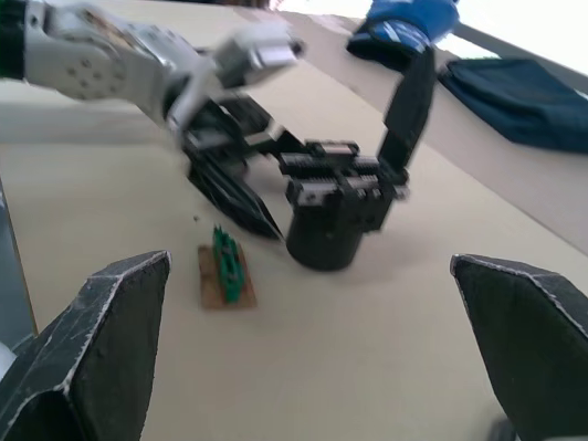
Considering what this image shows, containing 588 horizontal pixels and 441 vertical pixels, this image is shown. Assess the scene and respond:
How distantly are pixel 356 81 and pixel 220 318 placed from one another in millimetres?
451

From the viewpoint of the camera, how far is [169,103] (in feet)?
1.037

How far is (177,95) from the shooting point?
31.0cm

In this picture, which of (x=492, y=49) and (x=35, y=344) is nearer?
(x=35, y=344)

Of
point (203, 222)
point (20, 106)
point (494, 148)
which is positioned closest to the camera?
point (203, 222)

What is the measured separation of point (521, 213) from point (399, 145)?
0.678 feet

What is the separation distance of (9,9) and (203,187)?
17.1 centimetres

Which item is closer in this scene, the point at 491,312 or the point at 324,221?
the point at 491,312

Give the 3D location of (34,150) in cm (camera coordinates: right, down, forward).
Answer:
(-18.4, -4.9, 30.5)

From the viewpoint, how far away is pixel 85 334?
6.3cm

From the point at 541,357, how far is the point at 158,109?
0.305 m

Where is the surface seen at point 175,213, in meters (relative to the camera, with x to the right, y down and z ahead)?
(-0.077, -0.004, 0.284)

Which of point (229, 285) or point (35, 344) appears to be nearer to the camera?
point (35, 344)

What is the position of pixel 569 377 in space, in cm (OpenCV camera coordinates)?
(4.3, 2.4, 6.8)

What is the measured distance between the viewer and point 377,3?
75.4 centimetres

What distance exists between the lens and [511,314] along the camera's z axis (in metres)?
0.082

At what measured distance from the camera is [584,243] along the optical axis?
37.5cm

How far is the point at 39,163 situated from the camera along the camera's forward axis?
0.971ft

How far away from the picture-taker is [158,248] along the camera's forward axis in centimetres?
25.7

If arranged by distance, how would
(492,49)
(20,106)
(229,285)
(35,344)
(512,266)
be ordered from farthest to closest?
1. (492,49)
2. (20,106)
3. (229,285)
4. (512,266)
5. (35,344)

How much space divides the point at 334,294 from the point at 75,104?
277 millimetres

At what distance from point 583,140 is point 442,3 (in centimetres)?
35.9

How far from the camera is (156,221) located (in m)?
0.275
